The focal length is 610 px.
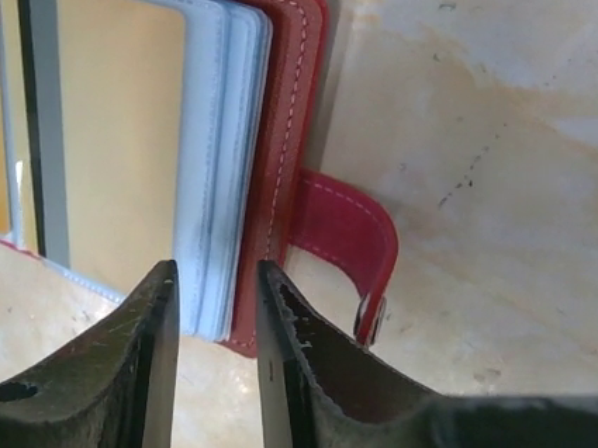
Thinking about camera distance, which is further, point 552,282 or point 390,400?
point 552,282

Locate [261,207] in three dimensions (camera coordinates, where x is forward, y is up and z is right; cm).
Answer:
(14.8, 0.4, -1.0)

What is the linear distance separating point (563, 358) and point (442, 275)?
0.03 m

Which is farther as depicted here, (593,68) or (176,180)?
(176,180)

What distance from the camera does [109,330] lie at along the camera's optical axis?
0.10 m

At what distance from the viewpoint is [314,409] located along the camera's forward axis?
68 mm

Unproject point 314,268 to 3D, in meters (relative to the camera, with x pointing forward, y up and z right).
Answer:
(0.159, -0.011, 0.003)

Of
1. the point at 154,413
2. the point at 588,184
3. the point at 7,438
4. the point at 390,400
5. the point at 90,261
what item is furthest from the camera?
the point at 90,261

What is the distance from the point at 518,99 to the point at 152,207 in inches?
3.49

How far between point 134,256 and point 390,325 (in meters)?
0.07

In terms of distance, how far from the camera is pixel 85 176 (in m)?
0.16

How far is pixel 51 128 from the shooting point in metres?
0.15

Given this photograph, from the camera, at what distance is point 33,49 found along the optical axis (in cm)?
14.5

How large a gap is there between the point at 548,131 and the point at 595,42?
1.8 cm

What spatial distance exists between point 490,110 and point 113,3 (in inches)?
3.31

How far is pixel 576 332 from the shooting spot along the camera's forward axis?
14.2cm

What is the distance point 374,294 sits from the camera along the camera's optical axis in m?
0.14

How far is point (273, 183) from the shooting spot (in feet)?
0.47

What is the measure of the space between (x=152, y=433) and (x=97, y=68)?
0.09 metres

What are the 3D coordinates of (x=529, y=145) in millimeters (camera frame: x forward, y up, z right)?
(125, 16, 45)

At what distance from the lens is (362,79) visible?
0.430 feet

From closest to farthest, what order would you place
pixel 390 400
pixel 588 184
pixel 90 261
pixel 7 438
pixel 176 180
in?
1. pixel 7 438
2. pixel 390 400
3. pixel 588 184
4. pixel 176 180
5. pixel 90 261

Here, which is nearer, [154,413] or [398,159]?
[154,413]
